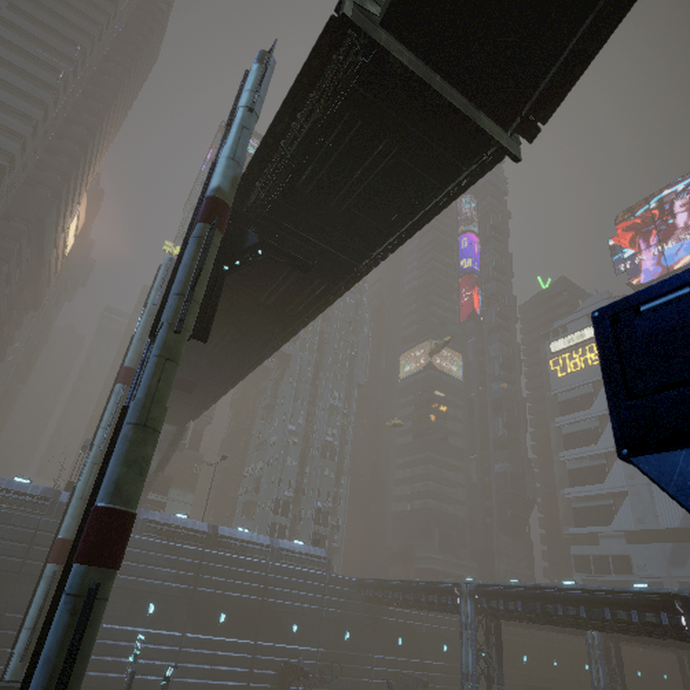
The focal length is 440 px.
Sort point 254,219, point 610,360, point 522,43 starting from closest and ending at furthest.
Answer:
point 610,360
point 522,43
point 254,219

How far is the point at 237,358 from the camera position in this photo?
23.1 m

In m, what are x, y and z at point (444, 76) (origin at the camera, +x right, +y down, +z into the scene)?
(2.26, -6.25, 11.09)

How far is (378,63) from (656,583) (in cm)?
6966

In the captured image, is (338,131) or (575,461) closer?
(338,131)

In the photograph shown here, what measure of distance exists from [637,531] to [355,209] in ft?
220

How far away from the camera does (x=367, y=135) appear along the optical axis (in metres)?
12.2

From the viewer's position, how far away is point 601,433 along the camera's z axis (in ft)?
231

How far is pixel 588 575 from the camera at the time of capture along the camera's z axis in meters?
62.5

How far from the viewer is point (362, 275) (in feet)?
59.0

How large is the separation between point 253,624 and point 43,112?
58768 mm

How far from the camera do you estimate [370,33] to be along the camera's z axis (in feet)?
32.6

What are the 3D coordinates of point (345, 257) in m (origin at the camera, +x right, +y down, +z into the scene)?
(-0.06, -3.07, 16.16)

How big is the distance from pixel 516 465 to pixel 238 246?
7423 cm

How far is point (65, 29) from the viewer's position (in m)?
56.4

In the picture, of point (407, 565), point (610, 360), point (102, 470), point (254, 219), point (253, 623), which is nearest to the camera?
point (610, 360)

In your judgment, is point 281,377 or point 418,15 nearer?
point 418,15

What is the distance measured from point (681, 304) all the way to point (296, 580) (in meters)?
41.1

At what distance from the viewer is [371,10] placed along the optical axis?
10.3 m

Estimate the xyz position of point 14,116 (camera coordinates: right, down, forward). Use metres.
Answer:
(-36.79, -25.20, 47.88)

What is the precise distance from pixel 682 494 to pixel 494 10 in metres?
12.0

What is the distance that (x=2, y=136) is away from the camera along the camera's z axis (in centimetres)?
4591

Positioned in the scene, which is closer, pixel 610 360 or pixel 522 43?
pixel 610 360
